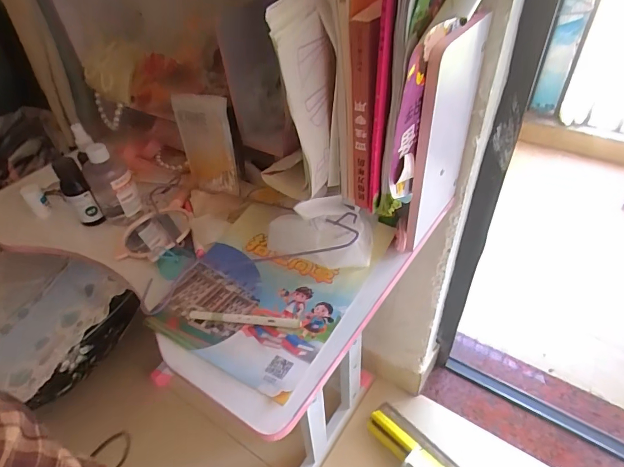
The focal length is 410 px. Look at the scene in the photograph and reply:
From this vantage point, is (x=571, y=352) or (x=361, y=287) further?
(x=571, y=352)

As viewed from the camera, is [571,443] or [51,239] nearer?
[51,239]

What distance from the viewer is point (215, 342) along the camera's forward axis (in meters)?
0.483

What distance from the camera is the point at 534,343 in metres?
1.246

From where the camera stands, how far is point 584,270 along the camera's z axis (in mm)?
1545

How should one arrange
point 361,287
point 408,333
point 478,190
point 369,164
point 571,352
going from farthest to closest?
point 571,352 > point 408,333 > point 478,190 > point 361,287 > point 369,164

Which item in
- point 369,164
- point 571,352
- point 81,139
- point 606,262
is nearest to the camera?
point 369,164

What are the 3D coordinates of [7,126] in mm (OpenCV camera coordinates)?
(-859, -302, 1167)

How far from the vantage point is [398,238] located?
574 mm

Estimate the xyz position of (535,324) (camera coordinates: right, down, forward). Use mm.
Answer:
(695, 282, 1283)

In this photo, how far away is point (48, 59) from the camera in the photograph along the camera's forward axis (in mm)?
784

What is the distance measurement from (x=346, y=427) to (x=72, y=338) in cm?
71.2

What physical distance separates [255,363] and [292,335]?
0.052 metres

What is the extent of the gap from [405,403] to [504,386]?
29.2 centimetres

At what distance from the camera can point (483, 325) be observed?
1.287 m

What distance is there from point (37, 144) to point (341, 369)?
102.7 centimetres

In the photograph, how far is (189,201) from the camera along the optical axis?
67.3 cm

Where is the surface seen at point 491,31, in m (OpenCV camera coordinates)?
(0.218, -0.245, 0.500)

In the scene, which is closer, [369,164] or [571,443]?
[369,164]

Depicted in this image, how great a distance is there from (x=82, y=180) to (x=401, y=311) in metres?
0.670

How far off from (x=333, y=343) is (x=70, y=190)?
0.464 metres

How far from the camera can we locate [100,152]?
59.4 centimetres

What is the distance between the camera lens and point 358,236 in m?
0.516
